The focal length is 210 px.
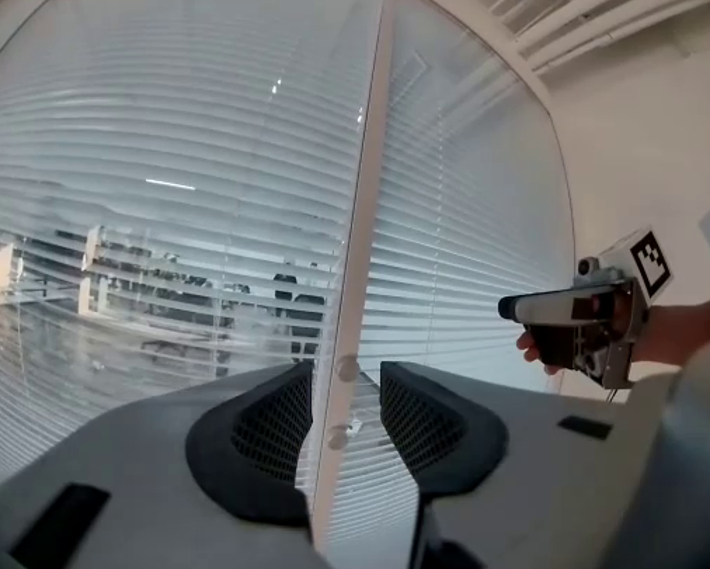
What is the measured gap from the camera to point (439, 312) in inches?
15.16

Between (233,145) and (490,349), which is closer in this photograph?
(233,145)

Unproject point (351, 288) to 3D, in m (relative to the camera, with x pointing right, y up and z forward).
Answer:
(-0.005, -0.006, 0.283)

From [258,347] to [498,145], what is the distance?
76.6 centimetres

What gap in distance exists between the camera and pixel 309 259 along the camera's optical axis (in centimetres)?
26.5

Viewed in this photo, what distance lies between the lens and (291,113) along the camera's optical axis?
0.242 m

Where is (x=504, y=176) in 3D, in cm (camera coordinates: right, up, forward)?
(42.8, 29.7, 48.4)

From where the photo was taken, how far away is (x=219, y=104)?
202mm

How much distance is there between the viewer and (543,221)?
594mm

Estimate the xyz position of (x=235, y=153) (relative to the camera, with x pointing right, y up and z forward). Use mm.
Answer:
(-156, 166, 220)

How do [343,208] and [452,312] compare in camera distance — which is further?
[452,312]

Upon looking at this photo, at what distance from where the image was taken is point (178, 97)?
0.577 feet

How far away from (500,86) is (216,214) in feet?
3.431

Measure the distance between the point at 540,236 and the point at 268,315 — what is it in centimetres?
83.5

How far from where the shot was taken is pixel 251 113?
222mm

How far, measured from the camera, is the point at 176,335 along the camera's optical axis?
8.10 inches

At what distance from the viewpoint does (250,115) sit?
22.1cm

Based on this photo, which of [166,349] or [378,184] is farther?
[378,184]

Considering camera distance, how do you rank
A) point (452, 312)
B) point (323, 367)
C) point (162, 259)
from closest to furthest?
point (162, 259)
point (323, 367)
point (452, 312)

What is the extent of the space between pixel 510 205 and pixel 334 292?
555mm

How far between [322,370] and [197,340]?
16.2 cm

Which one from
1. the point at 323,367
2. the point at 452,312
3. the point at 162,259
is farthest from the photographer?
the point at 452,312

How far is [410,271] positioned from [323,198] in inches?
7.35
